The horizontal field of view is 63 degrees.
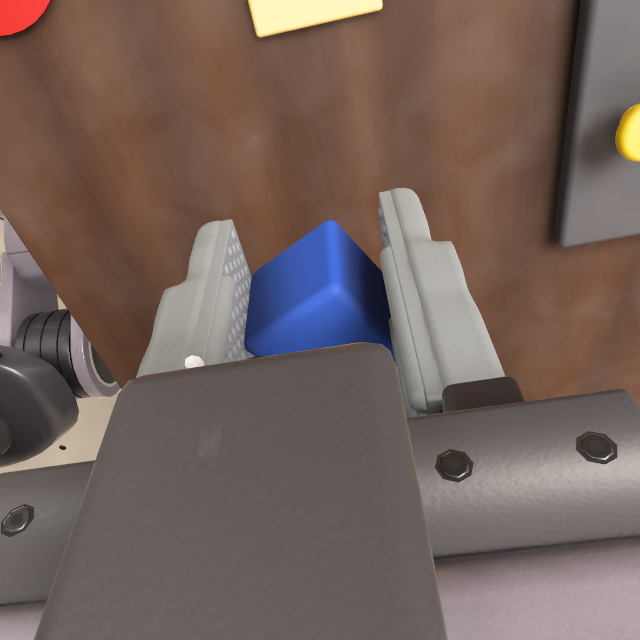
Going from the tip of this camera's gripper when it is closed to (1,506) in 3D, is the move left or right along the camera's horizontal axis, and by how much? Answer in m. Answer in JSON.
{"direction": "left", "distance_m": 0.044}

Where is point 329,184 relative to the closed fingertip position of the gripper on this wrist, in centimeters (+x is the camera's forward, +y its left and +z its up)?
(14.4, -0.7, 5.5)

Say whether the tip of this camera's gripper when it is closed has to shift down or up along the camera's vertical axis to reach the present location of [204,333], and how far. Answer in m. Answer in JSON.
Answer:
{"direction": "down", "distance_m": 0.025}

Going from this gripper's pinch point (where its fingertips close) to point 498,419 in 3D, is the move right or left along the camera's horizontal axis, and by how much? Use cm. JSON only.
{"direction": "right", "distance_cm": 2.6}

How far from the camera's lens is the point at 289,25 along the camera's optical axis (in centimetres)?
24.3

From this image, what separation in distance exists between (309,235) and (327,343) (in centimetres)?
3.3

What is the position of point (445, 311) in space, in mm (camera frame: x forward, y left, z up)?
(103, -25, 2)

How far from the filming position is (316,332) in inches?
5.27

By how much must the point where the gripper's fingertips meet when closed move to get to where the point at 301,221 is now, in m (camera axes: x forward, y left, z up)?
(0.159, 0.009, 0.037)

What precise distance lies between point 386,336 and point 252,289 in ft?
0.140

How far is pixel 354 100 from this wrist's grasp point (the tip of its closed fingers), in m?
0.147

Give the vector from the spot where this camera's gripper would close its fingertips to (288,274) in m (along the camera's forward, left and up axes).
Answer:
(-0.013, 0.007, -0.010)

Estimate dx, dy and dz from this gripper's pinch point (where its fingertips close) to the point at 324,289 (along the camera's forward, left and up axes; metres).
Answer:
(-0.030, -0.003, -0.015)

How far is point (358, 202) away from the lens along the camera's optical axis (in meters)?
0.308

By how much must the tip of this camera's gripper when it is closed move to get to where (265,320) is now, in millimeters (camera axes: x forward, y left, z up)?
(-20, 12, -22)

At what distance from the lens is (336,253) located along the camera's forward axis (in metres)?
0.136

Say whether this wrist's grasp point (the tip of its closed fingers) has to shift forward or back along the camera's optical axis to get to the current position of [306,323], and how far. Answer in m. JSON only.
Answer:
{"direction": "back", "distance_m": 0.025}

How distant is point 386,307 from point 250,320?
38 millimetres

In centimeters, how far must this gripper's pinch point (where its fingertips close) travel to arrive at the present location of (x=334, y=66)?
14.5

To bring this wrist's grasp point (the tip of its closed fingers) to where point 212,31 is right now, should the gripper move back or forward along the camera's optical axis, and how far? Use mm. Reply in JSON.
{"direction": "forward", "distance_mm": 90}
